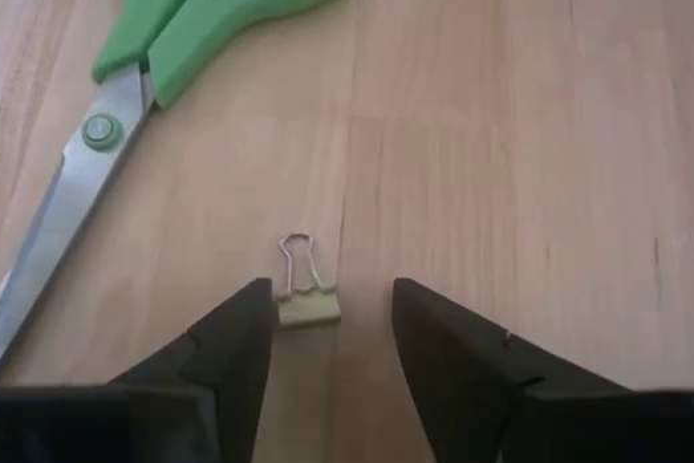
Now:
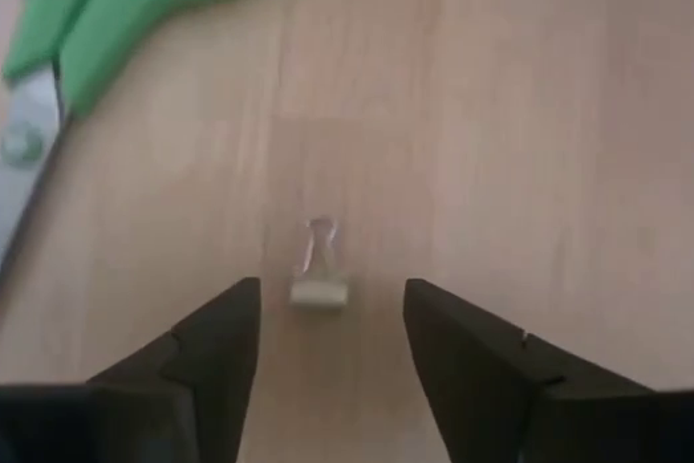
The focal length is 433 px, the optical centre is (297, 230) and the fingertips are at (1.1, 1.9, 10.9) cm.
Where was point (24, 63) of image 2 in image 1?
[114, 59]
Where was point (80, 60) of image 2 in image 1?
[167, 54]
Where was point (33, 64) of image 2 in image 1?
[122, 61]
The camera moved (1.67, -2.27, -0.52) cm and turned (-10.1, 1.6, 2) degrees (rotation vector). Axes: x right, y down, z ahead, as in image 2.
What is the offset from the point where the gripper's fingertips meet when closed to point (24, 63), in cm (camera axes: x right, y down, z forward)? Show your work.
Same point in image 1: (114, 59)
Lens distortion: small
Corrected for the turn = (114, 59) rotated by (10.1, -1.6, -2) degrees = (74, -32)
Disparity in y = -32 - 63 = -95 px
Pixels from centre = -32 - 230 = -262 px
Depth = (focal length · move down - pixels from centre · move ahead) / disparity = (433 · (-2.27) - (-262) · (-0.52)) / (-95) = (-982.91 - 136.24) / (-95) = -1119.15 / (-95) = 11.8 cm
Right of the camera ≈ -7.6 cm
Down from the camera ≈ -4.6 cm
From the fingertips = (right, down, depth) - fingertips = (-7.6, -4.6, 11.8) - (1.1, 1.9, 10.9) = (-8.7, -6.5, 0.9) cm
Between the fingers? no
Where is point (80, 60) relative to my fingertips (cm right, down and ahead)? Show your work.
Same point in image 1: (167, 54)
Lens distortion: small
Corrected for the turn = (167, 54) rotated by (10.1, -1.6, -2) degrees = (133, -40)
Disparity in y = -40 - 60 = -100 px
Pixels from centre = -40 - 230 = -270 px
Depth = (focal length · move down - pixels from centre · move ahead) / disparity = (433 · (-2.27) - (-270) · (-0.52)) / (-100) = (-982.91 - 140.4) / (-100) = -1123.31 / (-100) = 11.2 cm
Right of the camera = (x - centre x) · depth / focal length = (80 - 297) · 11.2 / 433 = -5.6 cm
Down from the camera = (y - centre y) · depth / focal length = (60 - 230) · 11.2 / 433 = -4.4 cm
From the fingertips = (right, down, depth) - fingertips = (-5.6, -4.4, 11.2) - (1.1, 1.9, 10.9) = (-6.7, -6.3, 0.3) cm
Between the fingers? no
